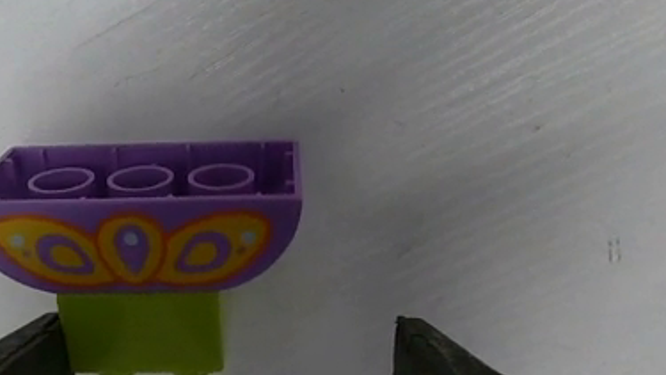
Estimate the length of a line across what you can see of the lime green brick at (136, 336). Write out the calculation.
Physical size ≈ 3.2 cm
Opposite edges: (67, 337), (221, 335)
Apparent size = √((221 − 67)² + (337 − 335)²) = 154 px
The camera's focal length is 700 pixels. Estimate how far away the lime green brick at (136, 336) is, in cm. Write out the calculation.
Depth = focal length × physical size ÷ apparent size = 700 × 3.2 ÷ 154 = 14.5 cm
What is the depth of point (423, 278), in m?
0.164
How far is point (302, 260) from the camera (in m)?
0.163
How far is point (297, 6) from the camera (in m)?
0.137
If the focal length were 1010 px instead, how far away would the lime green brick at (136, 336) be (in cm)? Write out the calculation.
Depth = focal length × physical size ÷ apparent size = 1010 × 3.2 ÷ 154 = 21.0 cm
